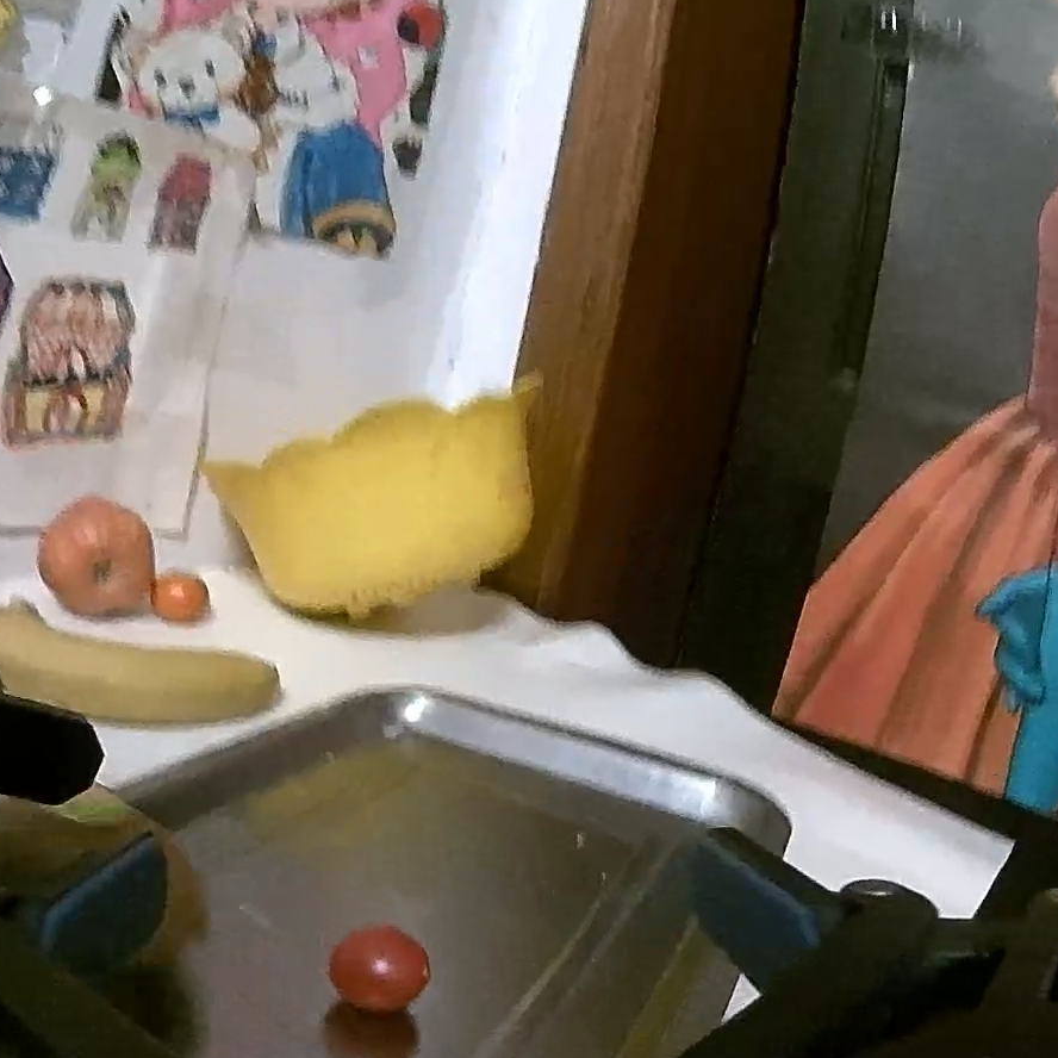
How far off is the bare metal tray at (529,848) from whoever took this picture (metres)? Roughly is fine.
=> 0.32 m
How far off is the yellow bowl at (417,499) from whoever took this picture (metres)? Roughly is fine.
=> 0.47 m
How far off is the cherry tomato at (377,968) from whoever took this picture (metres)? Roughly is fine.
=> 0.21 m
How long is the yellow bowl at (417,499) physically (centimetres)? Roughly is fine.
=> 17 cm
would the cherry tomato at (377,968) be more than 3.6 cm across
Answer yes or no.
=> No
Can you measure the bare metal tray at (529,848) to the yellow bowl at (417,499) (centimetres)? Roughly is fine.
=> 21 cm
